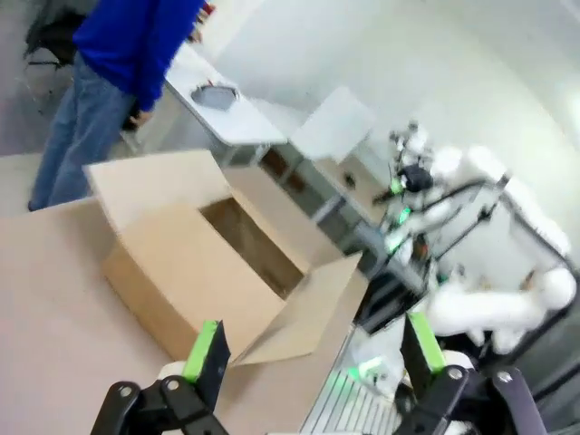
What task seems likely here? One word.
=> Packing
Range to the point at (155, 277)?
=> 435 mm.
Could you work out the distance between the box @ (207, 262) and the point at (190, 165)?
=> 274 mm.
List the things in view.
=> An open cardboard box, a person, tables, white robot arms, a chair and black and green gripper fingers are in view.
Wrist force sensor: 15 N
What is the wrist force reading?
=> The wrist force sensor reads 15 N.
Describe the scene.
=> An open cardboard box sits on a brown tabletop in front of a gripper with black and green fingers. A person in a blue top and jeans stands at the upper left, near white tables. White robot arms and other equipment are visible on the right, and the view is tilted and blurry.
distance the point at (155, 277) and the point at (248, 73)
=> 2161 mm.
